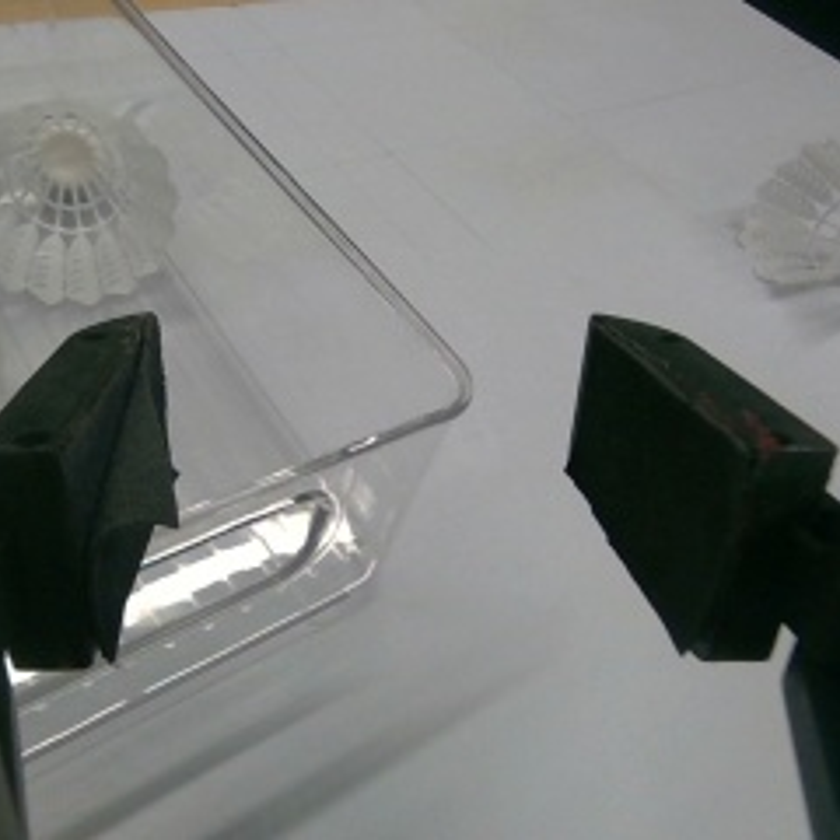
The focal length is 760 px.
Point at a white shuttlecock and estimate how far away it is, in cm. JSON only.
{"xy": [831, 218], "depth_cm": 34.0}
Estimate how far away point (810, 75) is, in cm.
51.4
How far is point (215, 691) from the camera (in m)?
0.175
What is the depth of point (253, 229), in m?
0.291
